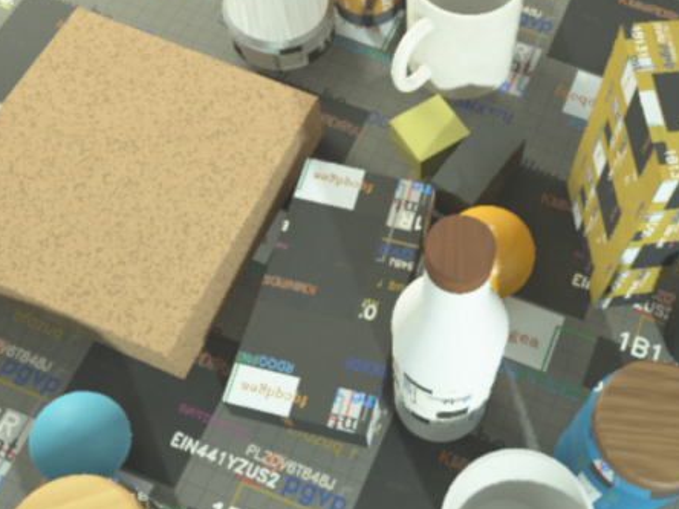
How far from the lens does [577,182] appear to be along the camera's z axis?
596 millimetres

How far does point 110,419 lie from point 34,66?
0.880 feet

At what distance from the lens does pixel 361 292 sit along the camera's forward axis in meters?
0.562

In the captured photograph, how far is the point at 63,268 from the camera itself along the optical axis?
1.877 feet

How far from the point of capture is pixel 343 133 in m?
0.657

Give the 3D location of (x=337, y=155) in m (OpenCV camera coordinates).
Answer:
(-0.001, -0.074, 0.650)

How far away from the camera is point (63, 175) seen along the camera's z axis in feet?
1.973

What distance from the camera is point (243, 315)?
601 mm

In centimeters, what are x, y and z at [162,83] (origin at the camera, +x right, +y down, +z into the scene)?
(-12.3, -12.1, 62.8)

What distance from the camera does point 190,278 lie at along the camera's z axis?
563mm

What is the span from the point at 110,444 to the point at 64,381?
8.4cm

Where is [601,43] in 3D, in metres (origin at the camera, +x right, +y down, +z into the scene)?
(0.212, -0.171, 0.679)

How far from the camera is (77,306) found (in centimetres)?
56.0

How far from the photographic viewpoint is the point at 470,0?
67.7cm

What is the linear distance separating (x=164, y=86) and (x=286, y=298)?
183 millimetres
